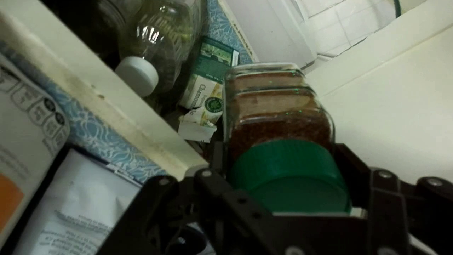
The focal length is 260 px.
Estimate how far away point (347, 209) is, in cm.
13.5
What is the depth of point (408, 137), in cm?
30.2
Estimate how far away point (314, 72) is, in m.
0.487
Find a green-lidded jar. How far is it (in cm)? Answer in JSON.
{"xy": [279, 128], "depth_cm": 14.3}
